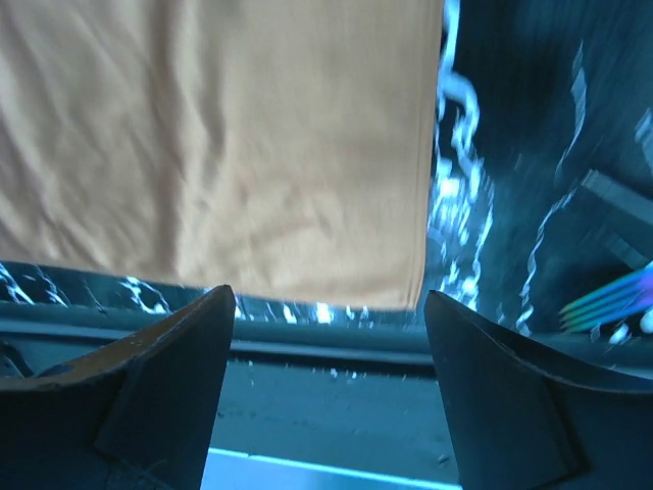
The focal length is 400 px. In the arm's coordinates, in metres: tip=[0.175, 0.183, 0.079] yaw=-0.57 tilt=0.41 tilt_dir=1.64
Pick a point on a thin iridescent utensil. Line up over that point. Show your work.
Thin iridescent utensil: pixel (626, 296)
Spot straight below the gripper: (363, 214)
Error right in the image ≈ 0.136 m
Error up in the image ≈ -0.033 m
Image right, in the arm's axes = (cos(yaw), sin(yaw)) = (cos(-0.57), sin(-0.57)) = (0.842, -0.540)
Image up, in the arm's axes = (-sin(yaw), cos(yaw)) = (0.540, 0.842)
Move = error right × image right + error up × image up = 0.136 × (0.842, -0.540) + (-0.033) × (0.540, 0.842) = (0.097, -0.101) m
Goal = tip + move = (0.175, 0.183) + (0.097, -0.101) = (0.272, 0.082) m
Length of the move = √(0.097² + (-0.101)²) = 0.140 m
Lined up already (within 0.02 m)? 0.140 ≥ 0.02, so no
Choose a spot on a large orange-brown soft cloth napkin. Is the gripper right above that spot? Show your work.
Large orange-brown soft cloth napkin: pixel (239, 143)
Spot straight below the gripper: (363, 214)
Error right in the image ≈ -0.065 m
Error up in the image ≈ 0.034 m
Image right, in the arm's axes = (cos(yaw), sin(yaw)) = (cos(-0.57), sin(-0.57)) = (0.842, -0.540)
Image up, in the arm's axes = (-sin(yaw), cos(yaw)) = (0.540, 0.842)
Move = error right × image right + error up × image up = -0.065 × (0.842, -0.540) + 0.034 × (0.540, 0.842) = (-0.036, 0.064) m
Goal = tip + move = (0.175, 0.183) + (-0.036, 0.064) = (0.139, 0.247) m
Length of the move = √((-0.036)² + 0.064²) = 0.073 m
Lined up (within 0.02 m)? 0.073 ≥ 0.02, so no
